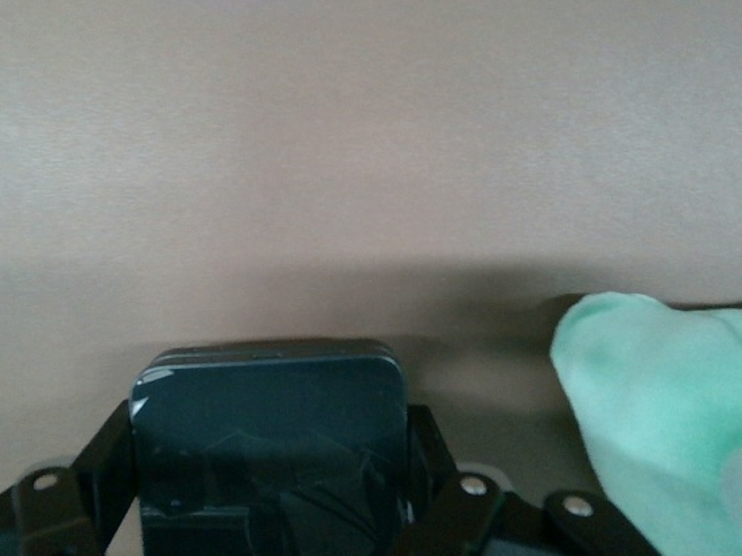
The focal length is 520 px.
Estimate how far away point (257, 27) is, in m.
0.17
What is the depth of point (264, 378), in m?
0.14
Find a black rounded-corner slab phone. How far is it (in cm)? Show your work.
Location: (271, 442)
Endpoints: (136, 452), (407, 445)
Size in pixels = √((407 − 136)² + (452 − 445)²) = 271 px
Actual size ≈ 7.1 cm
Depth = focal length × actual size / size in pixels = 520 × 7.1 / 271 = 13.6 cm
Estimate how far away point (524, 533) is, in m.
0.10
